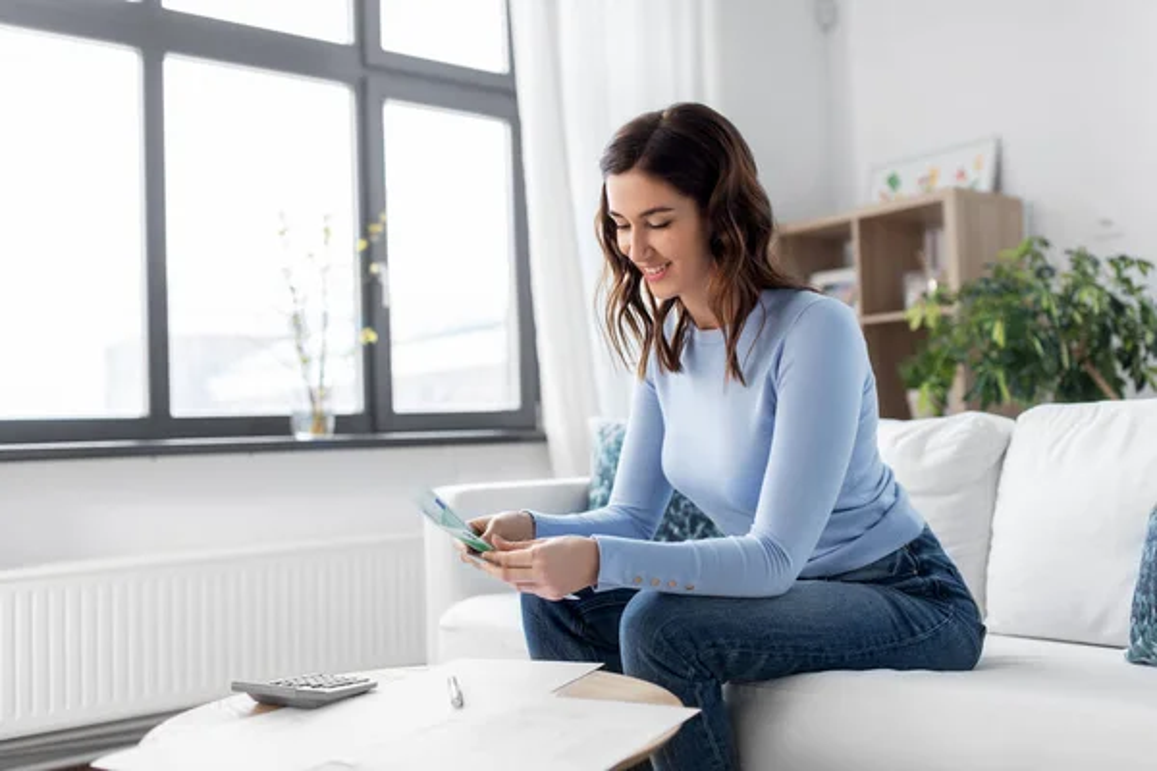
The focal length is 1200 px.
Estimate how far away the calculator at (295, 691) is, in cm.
119.3
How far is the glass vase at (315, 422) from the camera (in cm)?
293.6
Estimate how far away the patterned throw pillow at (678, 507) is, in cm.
238.1
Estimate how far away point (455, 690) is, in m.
1.134
